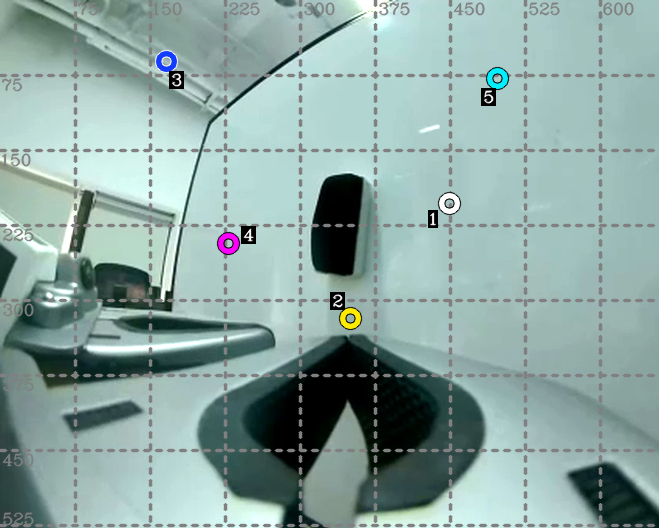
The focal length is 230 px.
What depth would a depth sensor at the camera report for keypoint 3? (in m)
1.286 m
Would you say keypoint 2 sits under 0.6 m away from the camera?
Yes
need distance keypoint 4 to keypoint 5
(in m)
0.490 m
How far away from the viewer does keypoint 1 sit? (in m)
0.203 m
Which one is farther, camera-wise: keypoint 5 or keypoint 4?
Keypoint 4
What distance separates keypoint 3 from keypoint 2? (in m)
2.441 m
